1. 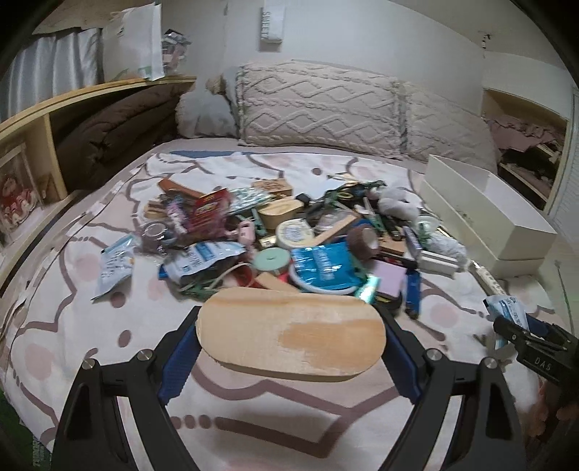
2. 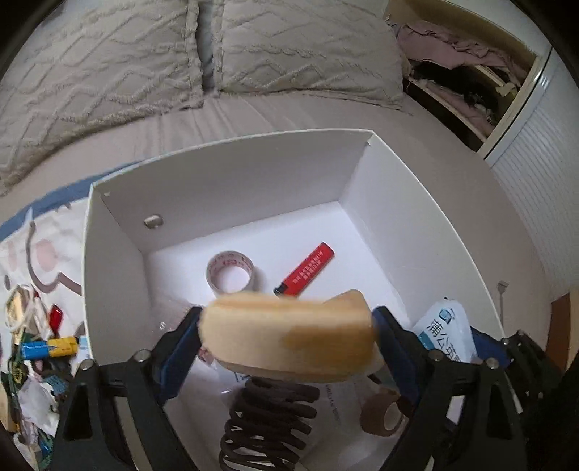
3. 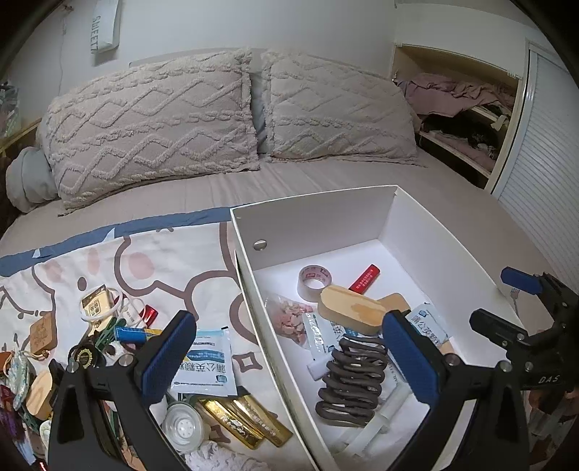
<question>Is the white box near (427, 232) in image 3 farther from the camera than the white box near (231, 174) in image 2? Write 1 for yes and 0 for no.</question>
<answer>1</answer>
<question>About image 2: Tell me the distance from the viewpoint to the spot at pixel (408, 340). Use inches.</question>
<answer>3.0 inches</answer>
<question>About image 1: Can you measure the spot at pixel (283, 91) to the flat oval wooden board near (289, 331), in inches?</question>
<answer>33.2 inches</answer>
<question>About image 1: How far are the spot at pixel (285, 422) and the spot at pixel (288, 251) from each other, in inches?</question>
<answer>7.9 inches</answer>
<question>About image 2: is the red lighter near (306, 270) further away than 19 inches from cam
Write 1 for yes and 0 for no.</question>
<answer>0</answer>
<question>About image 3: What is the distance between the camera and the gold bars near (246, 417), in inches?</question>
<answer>6.8 inches</answer>
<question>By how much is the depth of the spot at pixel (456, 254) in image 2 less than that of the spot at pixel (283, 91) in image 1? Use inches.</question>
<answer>20.5 inches</answer>
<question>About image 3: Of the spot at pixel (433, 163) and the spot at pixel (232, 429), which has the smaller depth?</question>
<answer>The spot at pixel (232, 429)</answer>
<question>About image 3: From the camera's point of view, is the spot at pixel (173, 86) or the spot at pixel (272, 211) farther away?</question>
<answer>The spot at pixel (173, 86)</answer>
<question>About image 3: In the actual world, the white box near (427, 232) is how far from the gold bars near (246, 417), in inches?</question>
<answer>12.8 inches</answer>
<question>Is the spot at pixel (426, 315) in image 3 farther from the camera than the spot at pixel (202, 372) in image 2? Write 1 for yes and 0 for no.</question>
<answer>1</answer>
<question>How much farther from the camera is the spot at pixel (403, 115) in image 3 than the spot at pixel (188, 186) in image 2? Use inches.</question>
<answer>21.5 inches</answer>
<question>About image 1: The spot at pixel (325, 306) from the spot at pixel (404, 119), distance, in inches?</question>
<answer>39.7 inches</answer>
